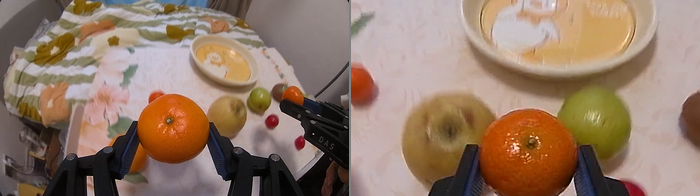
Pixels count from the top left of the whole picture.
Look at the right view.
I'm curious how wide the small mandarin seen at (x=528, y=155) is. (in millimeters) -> approximately 38 mm
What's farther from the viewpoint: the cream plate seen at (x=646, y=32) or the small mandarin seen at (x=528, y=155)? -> the cream plate
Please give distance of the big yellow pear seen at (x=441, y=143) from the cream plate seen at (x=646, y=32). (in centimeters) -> approximately 20.1 cm
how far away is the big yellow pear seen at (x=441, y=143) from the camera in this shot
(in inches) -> approximately 7.1 in
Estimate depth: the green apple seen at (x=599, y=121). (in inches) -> approximately 7.6 in
